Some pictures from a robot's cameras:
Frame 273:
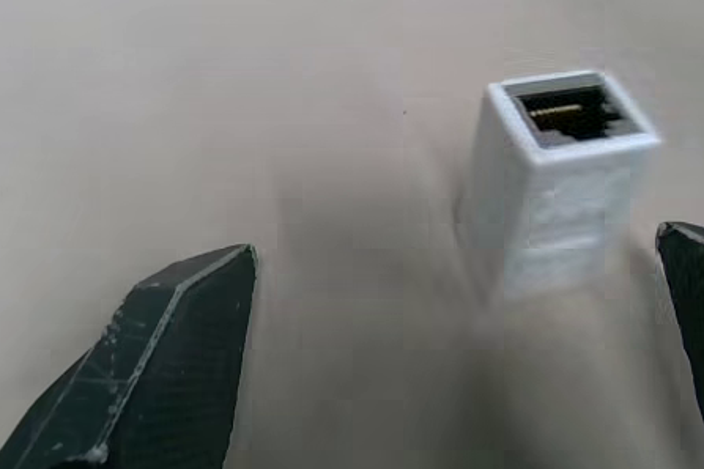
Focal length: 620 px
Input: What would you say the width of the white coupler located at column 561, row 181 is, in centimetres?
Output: 2.6 centimeters
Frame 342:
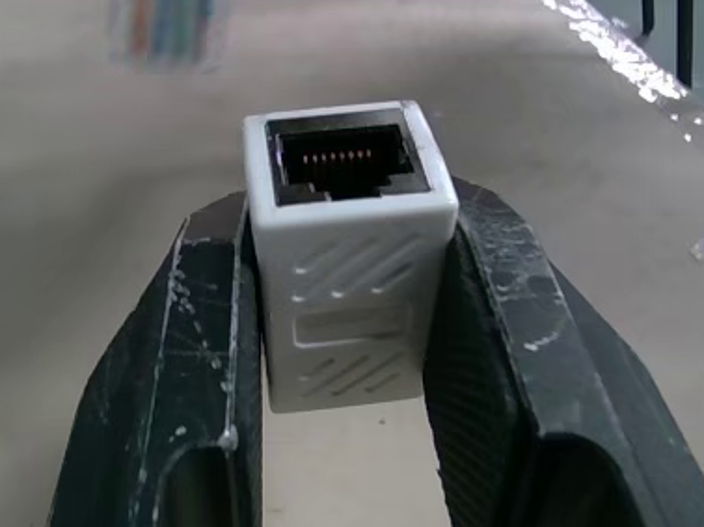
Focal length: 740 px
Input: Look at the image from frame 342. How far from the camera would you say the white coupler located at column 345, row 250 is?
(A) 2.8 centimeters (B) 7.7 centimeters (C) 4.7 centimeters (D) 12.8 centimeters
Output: B
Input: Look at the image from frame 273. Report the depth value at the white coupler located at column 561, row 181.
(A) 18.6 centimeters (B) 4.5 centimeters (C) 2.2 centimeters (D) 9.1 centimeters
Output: D
